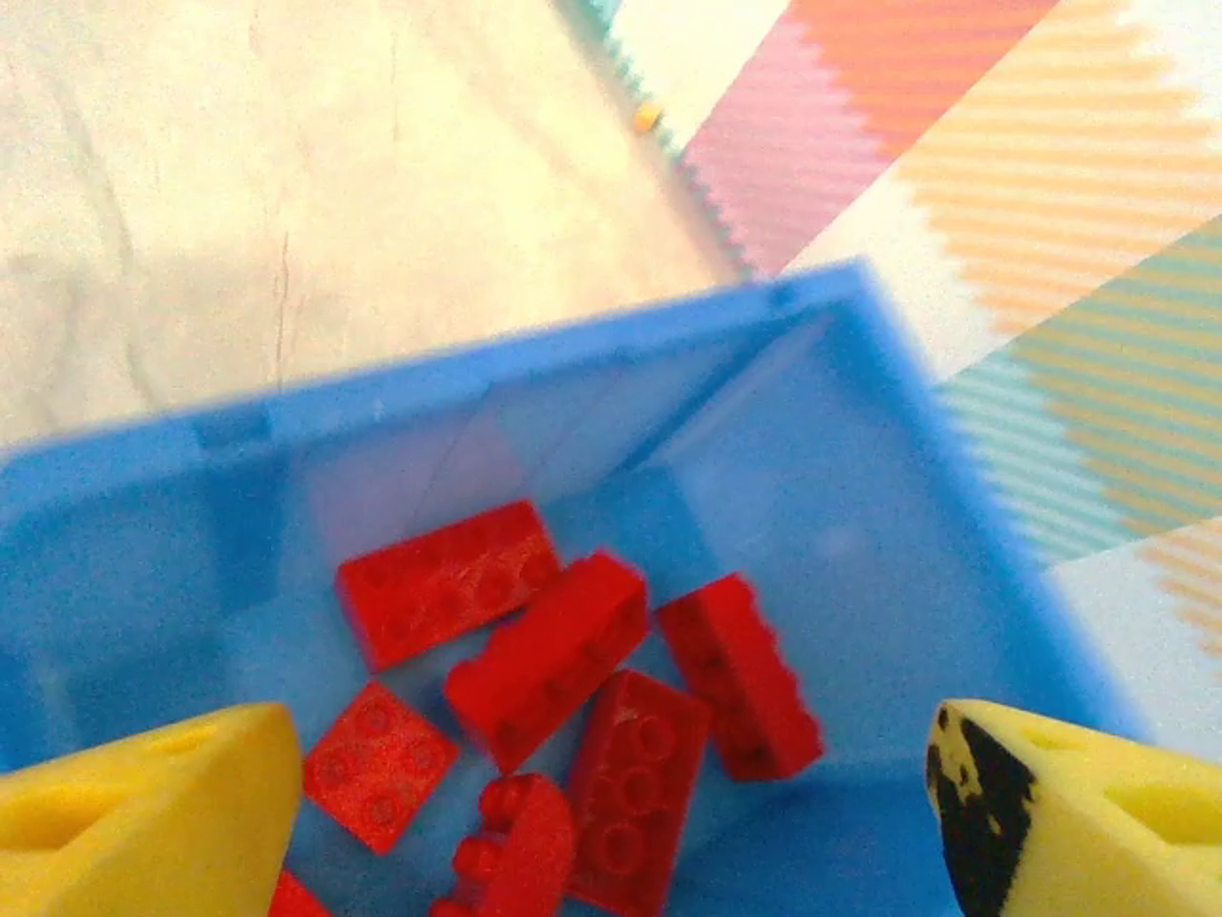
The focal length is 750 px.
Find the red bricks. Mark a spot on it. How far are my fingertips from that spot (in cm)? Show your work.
Where the fingertips would meet: pixel (614, 744), depth ≈ 9.3 cm
Red bricks: pixel (554, 652), depth ≈ 21.3 cm
Forward = object depth - fingertip depth = 21.3 - 9.3 = 12.0 cm
Right of the fingertips ≈ -1.5 cm
Down from the fingertips ≈ 1.9 cm
Distance = √(forward² + right² + down²) = √(12.0² + (-1.5)² + 1.9²) = 12.2 cm
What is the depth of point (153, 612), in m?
0.174
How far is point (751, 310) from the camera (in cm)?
19.1
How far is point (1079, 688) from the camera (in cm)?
18.4
